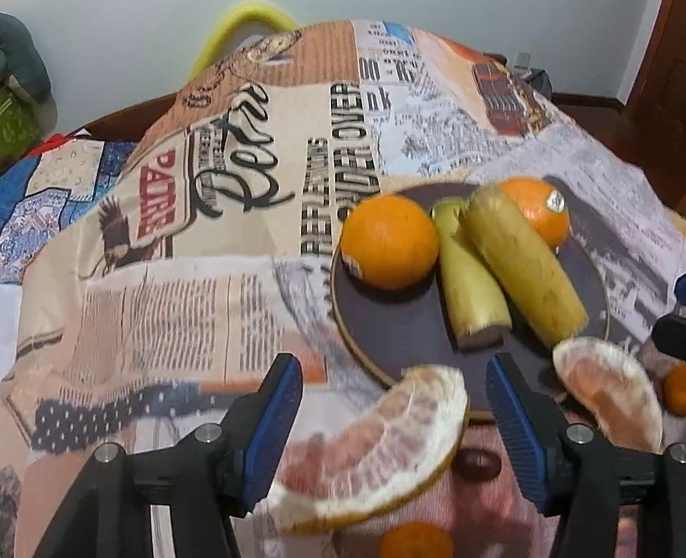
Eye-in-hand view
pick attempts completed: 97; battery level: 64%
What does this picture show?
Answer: Black and blue gripper fingers reach over a cloth with newspaper-style print, where fruit lies on and around a dark round plate.
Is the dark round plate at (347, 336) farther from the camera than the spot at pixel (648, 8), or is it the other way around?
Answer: spot at pixel (648, 8)
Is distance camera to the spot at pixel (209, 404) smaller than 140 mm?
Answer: no
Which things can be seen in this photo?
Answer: Oranges, green-yellow stalk-like pieces, citrus wedges, a dark plate, printed cloth, gripper fingers
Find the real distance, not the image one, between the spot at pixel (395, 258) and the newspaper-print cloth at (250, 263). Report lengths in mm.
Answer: 102
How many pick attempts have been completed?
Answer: 97 attempts
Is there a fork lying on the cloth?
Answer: No, there is no fork in view.
